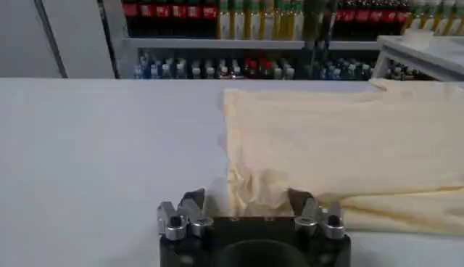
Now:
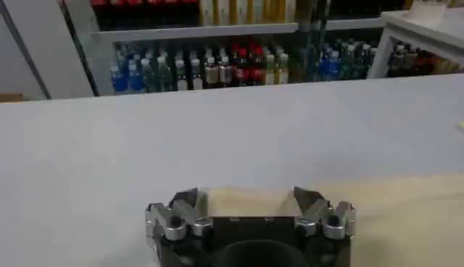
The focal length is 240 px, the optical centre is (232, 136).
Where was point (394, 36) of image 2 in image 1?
[390, 58]
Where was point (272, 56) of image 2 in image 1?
[280, 70]
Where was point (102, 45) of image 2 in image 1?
[130, 49]
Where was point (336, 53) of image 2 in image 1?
[338, 70]
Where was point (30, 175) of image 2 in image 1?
[101, 120]
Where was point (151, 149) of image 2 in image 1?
[186, 112]
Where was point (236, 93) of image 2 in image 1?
[249, 83]
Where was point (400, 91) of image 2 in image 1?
[380, 90]
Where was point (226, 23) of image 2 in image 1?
[240, 38]
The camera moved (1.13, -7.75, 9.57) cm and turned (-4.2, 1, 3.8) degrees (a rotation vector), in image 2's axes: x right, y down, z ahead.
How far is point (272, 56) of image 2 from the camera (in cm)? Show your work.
Match in image 1: (280, 70)
Lens distortion: small
Without the rotation = (280, 70) rotated by (4.2, -1, -3.8) degrees = (272, 48)
Parallax in y = 48 − 56 = -8 px, too small to triangulate
Estimated depth ≈ 115.8 cm
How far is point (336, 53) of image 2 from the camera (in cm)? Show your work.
Match in image 1: (338, 70)
Lens distortion: small
Without the rotation = (338, 70) rotated by (4.2, -1, -3.8) degrees = (330, 44)
Parallax in y = 44 − 53 = -9 px, too small to triangulate
Estimated depth ≈ 119.7 cm
